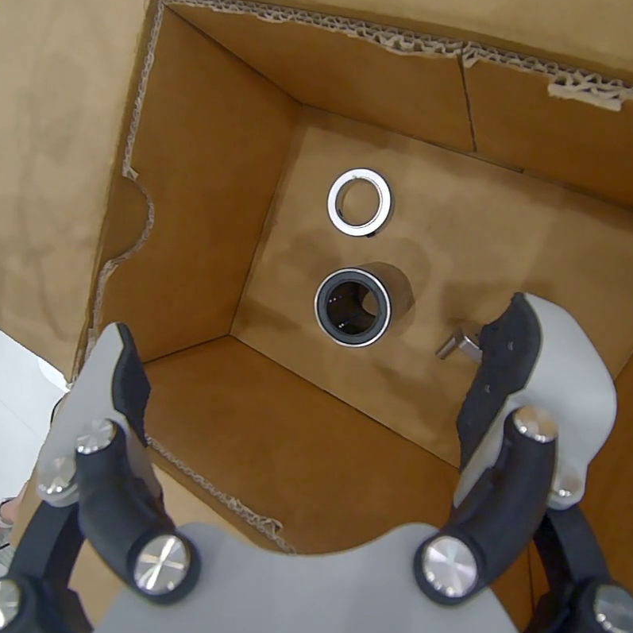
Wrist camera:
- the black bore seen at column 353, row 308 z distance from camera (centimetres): 27.2
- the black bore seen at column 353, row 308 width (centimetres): 4.9
